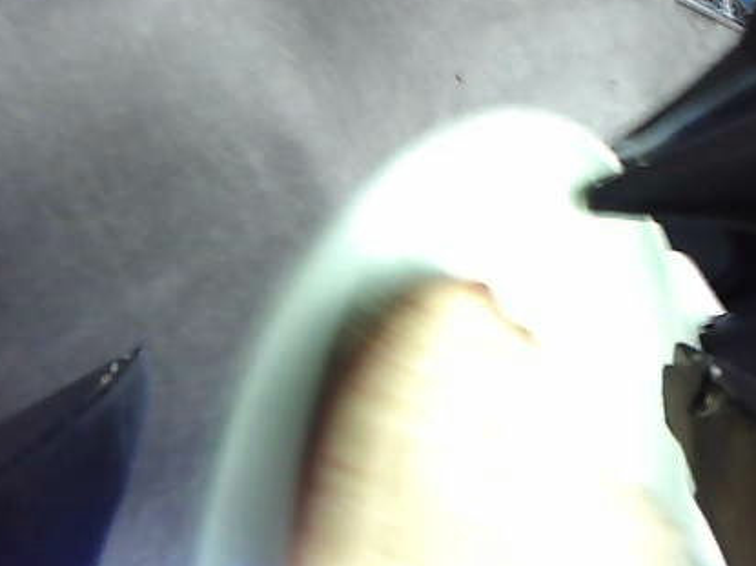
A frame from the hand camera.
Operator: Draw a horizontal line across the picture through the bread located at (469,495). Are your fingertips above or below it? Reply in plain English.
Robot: In the picture, the fingertips are above the bread located at (469,495).
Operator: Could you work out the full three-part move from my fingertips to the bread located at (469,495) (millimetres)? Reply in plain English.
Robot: To get to the bread located at (469,495): 11 mm to the right, 34 mm down and 12 mm forward.
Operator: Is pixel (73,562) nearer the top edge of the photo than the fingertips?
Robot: No.
